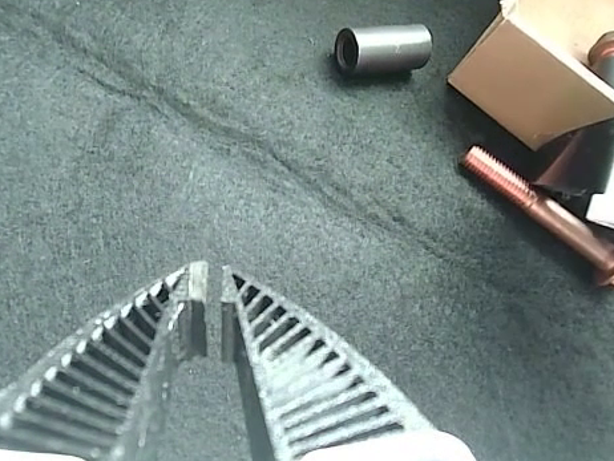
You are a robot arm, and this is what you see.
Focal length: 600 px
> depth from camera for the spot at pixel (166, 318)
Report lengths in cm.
~11.1 cm
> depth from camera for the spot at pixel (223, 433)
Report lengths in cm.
~16.3 cm
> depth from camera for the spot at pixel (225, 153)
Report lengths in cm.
~19.1 cm
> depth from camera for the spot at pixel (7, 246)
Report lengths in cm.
~15.6 cm
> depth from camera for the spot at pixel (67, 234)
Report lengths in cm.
~16.3 cm
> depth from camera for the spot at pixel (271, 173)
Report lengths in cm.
~19.5 cm
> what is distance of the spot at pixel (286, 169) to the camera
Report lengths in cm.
~19.8 cm
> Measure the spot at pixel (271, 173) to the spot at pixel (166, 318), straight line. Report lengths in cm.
~9.2 cm
